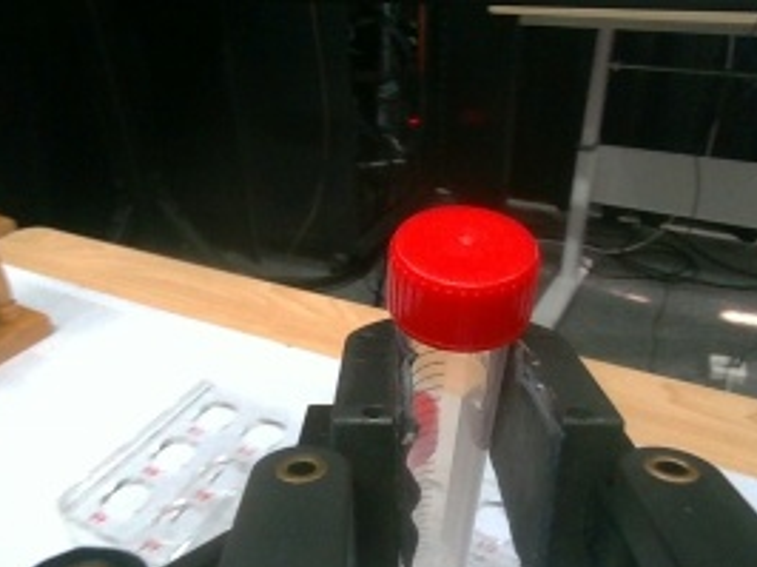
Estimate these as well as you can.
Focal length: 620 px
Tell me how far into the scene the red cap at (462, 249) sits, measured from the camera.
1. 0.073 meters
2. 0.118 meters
1

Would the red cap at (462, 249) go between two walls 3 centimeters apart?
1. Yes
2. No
1

